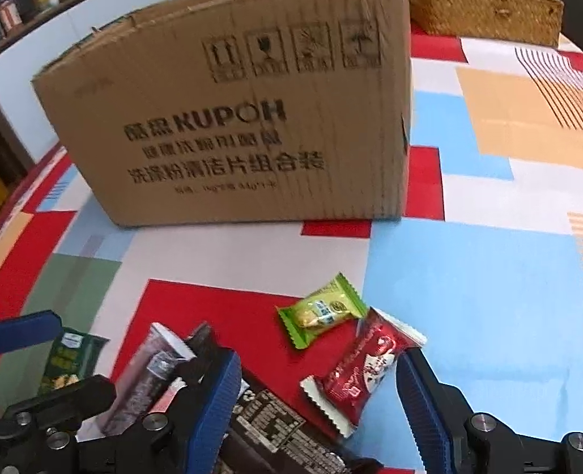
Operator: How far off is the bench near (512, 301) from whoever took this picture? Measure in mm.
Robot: 171
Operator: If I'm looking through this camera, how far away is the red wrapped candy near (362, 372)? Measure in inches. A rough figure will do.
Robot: 6
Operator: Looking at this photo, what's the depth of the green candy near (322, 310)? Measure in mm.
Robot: 182
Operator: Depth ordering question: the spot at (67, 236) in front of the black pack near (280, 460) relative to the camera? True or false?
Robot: False
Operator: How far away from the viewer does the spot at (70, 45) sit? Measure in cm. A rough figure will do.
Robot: 88
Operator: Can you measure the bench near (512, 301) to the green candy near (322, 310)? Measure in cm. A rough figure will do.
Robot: 11
